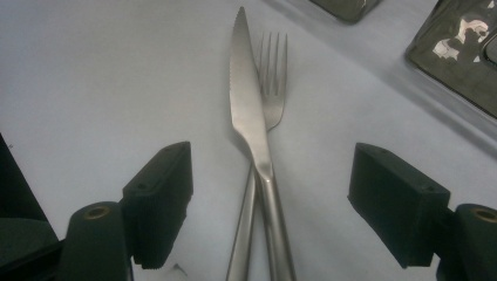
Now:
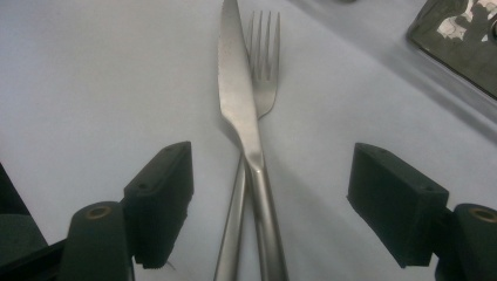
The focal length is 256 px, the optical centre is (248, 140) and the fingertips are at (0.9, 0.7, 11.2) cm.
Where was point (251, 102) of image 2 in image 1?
[260, 116]
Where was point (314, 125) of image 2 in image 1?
[320, 138]
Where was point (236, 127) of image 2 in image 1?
[246, 139]
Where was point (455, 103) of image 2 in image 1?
[452, 119]
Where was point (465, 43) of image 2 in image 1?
[459, 63]
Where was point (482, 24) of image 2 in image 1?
[474, 46]
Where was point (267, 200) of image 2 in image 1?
[276, 208]
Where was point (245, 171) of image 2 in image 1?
[255, 181]
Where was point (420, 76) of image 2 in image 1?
[418, 93]
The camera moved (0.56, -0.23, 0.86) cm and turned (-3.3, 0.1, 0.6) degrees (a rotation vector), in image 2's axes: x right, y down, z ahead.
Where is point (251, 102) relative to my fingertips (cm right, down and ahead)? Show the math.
In image 1: (260, 116)
Lens distortion: small
Without the rotation = (260, 116) rotated by (3.3, -0.1, -0.6) degrees = (259, 101)
Shift in x = 259 - 251 = 8 px, too small to triangulate
Depth by eye ~ 14.8 cm
Right of the camera = (x - centre x) * depth / focal length = (251 - 248) * 14.8 / 256 = 0.2 cm
Down from the camera = (y - centre y) * depth / focal length = (102 - 140) * 14.8 / 256 = -2.2 cm
Offset = (right, down, depth) - fingertips = (0.2, -2.2, 14.8) - (0.9, 0.7, 11.2) = (-0.7, -2.9, 3.6) cm
Is that point where the fingertips would close? no
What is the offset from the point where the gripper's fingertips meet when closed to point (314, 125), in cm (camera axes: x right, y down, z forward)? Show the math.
In image 1: (320, 138)
Lens distortion: small
Without the rotation = (320, 138) rotated by (3.3, -0.1, -0.6) degrees = (320, 122)
Shift in x = 320 - 314 = 6 px, too small to triangulate
Depth by eye ~ 15.5 cm
Right of the camera = (x - centre x) * depth / focal length = (314 - 248) * 15.5 / 256 = 4.0 cm
Down from the camera = (y - centre y) * depth / focal length = (125 - 140) * 15.5 / 256 = -0.9 cm
Offset = (right, down, depth) - fingertips = (4.0, -0.9, 15.5) - (0.9, 0.7, 11.2) = (3.1, -1.6, 4.3) cm
Is that point where the fingertips would close? no
